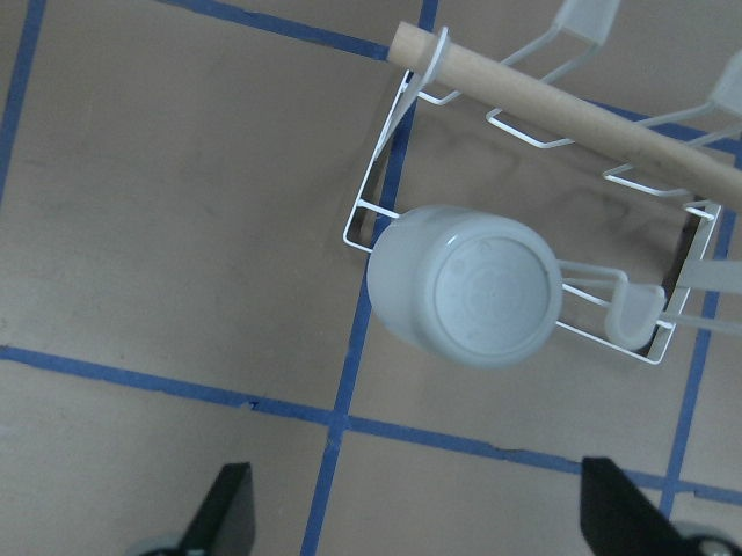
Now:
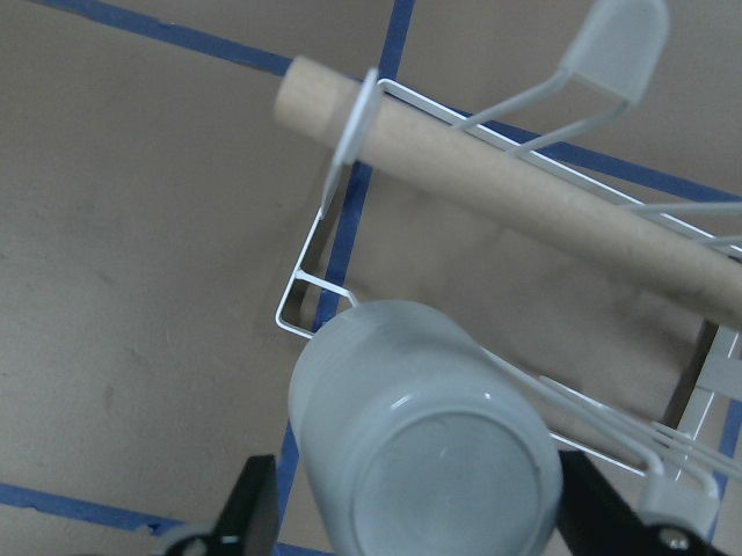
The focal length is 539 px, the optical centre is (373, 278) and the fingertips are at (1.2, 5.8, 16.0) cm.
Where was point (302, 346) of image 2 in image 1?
[363, 259]
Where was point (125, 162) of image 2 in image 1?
[223, 121]
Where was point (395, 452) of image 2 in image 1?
[460, 262]
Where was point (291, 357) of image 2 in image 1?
[355, 268]
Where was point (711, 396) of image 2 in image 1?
[687, 291]
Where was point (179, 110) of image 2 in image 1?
[262, 79]
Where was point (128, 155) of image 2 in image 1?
[224, 115]
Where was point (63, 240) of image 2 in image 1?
[178, 182]
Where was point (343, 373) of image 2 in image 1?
[420, 233]
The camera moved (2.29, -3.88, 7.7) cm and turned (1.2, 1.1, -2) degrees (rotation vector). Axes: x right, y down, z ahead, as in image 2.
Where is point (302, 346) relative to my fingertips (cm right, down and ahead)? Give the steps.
In image 1: (363, 259)
Lens distortion: small
Corrected for the turn = (363, 259) rotated by (-1.2, -1.1, 2) degrees = (353, 270)
Shift in y = 270 - 346 = -76 px
Pixels from centre = 270 - 278 = -8 px
Depth = (focal length * move down - pixels from centre * move ahead) / shift = (539 * (-3.88) - (-8) * 7.7) / (-76) = (-2091.32 - (-61.6)) / (-76) = -2029.72 / (-76) = 26.7 cm
Right of the camera = (x - centre x) * depth / focal length = (302 - 373) * 26.7 / 539 = -3.5 cm
Down from the camera = (y - centre y) * depth / focal length = (346 - 278) * 26.7 / 539 = 3.4 cm
From the fingertips = (right, down, depth) - fingertips = (-3.5, 3.4, 26.7) - (1.2, 5.8, 16.0) = (-4.7, -2.4, 10.7) cm
Would the fingertips close on that exact spot? no
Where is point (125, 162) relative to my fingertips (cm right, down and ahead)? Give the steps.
In image 1: (223, 121)
Lens distortion: small
Corrected for the turn = (223, 121) rotated by (-1.2, -1.1, 2) degrees = (218, 127)
Shift in x = 218 - 125 = 93 px
Pixels from centre = 218 - 373 = -155 px
Depth = (focal length * move right - pixels from centre * move ahead) / shift = (539 * 2.29 - (-155) * 7.7) / 93 = (1234.31 - (-1193.5)) / 93 = 2427.81 / 93 = 26.1 cm
Right of the camera = (x - centre x) * depth / focal length = (125 - 373) * 26.1 / 539 = -12.0 cm
Down from the camera = (y - centre y) * depth / focal length = (162 - 278) * 26.1 / 539 = -5.6 cm
From the fingertips = (right, down, depth) - fingertips = (-12.0, -5.6, 26.1) - (1.2, 5.8, 16.0) = (-13.2, -11.4, 10.1) cm
Would the fingertips close on that exact spot? no
